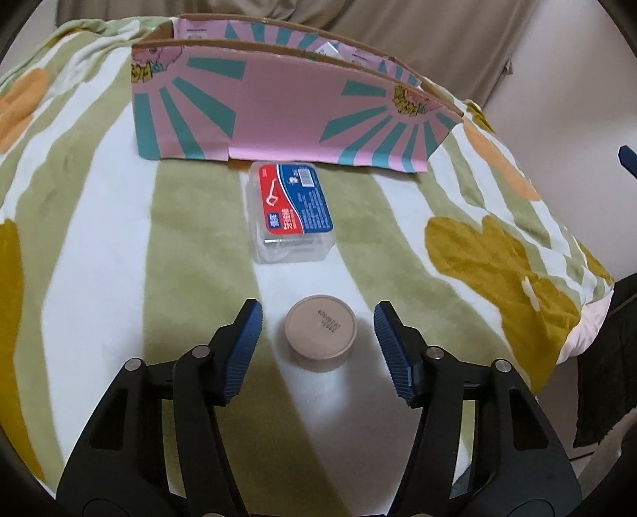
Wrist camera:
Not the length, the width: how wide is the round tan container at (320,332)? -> 3.4 centimetres
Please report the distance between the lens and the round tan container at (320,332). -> 10.7 centimetres
